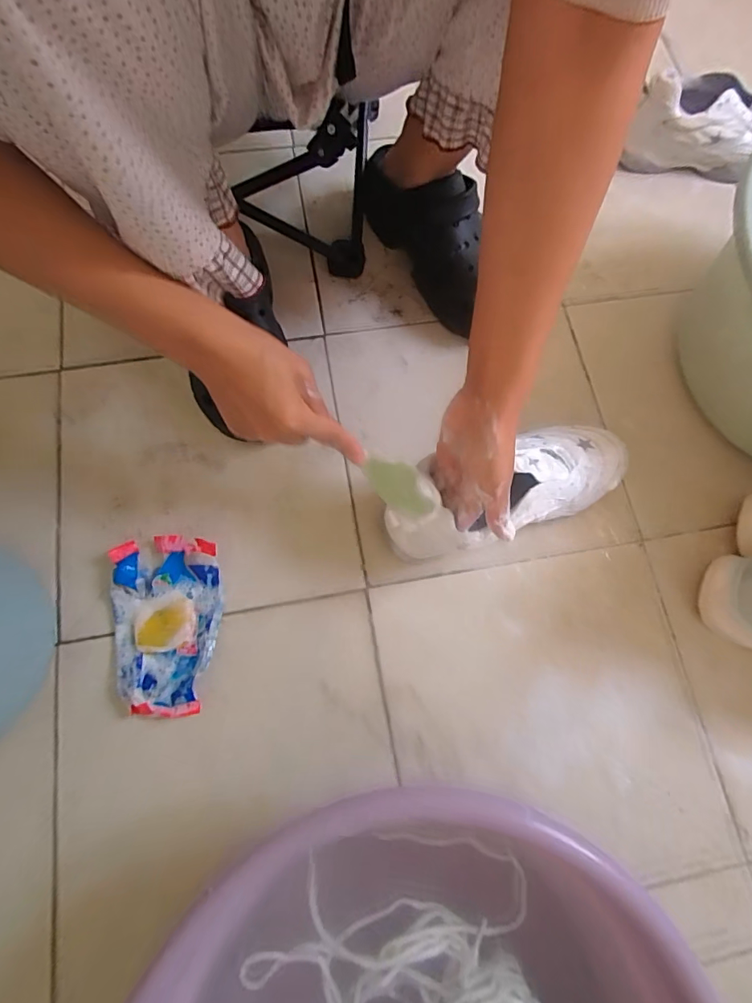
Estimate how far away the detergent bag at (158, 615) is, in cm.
43.9
